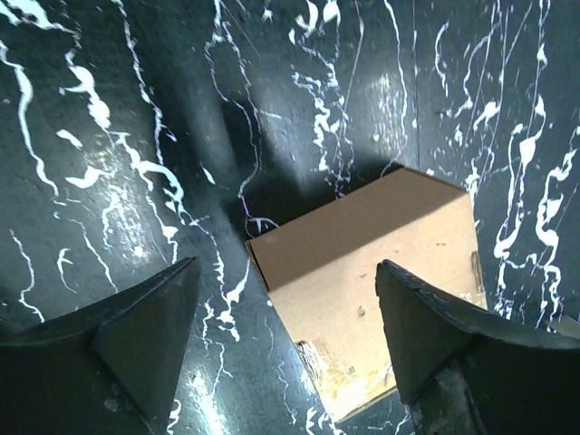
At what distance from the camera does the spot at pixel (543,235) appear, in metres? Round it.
0.29 metres.
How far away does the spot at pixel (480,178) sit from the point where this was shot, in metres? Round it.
0.25 metres.
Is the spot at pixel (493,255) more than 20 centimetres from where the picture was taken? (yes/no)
Yes.
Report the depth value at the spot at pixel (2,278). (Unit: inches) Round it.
7 inches.
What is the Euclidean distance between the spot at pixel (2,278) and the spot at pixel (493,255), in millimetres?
327 millimetres.
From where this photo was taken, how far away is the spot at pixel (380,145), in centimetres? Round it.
22 centimetres.
